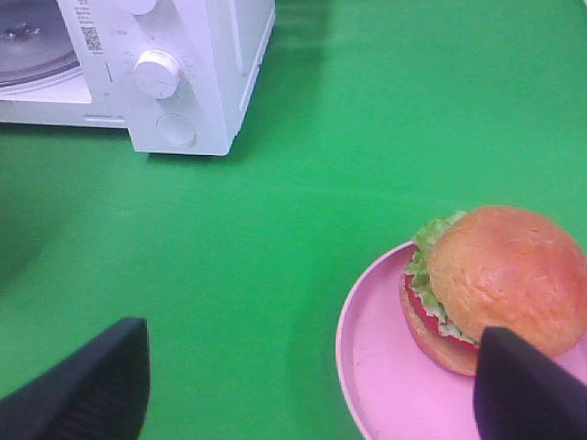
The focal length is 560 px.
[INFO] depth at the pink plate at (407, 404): 0.36 m
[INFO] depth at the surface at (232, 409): 0.38 m
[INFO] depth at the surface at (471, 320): 0.33 m
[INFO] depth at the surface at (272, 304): 0.43 m
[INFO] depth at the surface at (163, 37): 0.46 m
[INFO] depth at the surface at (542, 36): 0.68 m
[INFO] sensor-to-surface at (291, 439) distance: 0.36 m
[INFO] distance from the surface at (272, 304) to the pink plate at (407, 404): 0.13 m
